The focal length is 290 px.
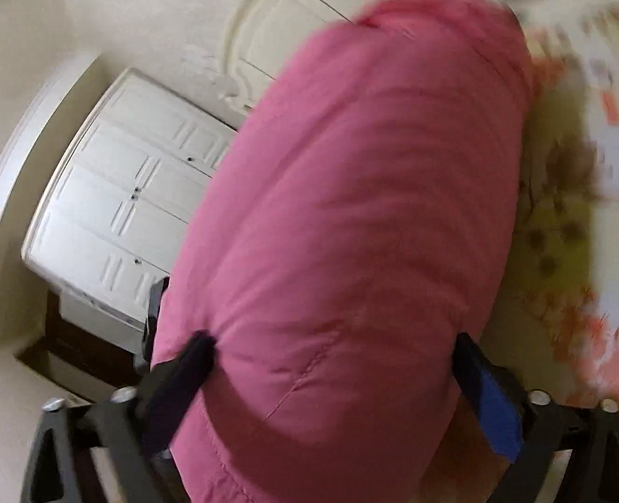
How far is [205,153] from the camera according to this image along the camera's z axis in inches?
82.04

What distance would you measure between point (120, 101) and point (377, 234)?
256.5cm

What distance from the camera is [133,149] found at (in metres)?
1.827

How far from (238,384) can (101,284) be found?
7.461 ft

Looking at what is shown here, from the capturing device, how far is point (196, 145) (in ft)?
6.709

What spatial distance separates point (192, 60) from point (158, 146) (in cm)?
73.6

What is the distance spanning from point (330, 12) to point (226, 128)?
1480mm

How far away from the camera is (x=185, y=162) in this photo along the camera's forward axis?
202.0 centimetres

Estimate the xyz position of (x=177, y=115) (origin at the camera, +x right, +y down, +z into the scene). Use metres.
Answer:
(-1.069, -1.082, 1.957)

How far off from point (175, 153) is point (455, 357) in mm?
2320

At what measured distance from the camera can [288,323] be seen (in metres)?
0.090

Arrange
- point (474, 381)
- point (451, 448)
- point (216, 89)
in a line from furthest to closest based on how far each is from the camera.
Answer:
point (216, 89), point (451, 448), point (474, 381)

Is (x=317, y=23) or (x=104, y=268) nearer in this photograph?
(x=317, y=23)

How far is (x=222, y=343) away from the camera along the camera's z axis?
101 mm

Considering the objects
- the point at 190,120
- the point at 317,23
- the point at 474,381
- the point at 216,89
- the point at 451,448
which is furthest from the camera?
the point at 190,120

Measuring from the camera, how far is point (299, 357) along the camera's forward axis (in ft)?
0.283

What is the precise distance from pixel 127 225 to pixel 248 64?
1.401 metres

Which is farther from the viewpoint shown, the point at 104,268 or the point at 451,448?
the point at 104,268

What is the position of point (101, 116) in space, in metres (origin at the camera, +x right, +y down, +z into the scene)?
(-1.677, -1.068, 1.670)

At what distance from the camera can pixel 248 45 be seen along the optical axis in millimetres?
1175

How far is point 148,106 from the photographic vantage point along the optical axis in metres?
1.844

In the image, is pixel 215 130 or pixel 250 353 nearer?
pixel 250 353

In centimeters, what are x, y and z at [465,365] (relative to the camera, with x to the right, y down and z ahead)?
(5.9, 4.4, 9.3)
